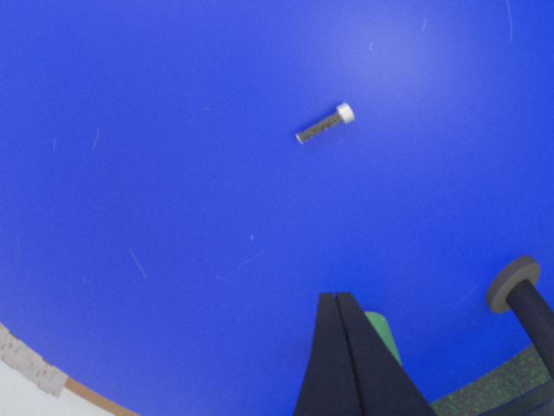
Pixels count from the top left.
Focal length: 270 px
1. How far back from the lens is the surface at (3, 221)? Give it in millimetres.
208 mm.
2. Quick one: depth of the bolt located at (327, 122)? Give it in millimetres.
163 mm.
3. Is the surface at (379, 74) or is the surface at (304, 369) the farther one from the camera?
The surface at (304, 369).
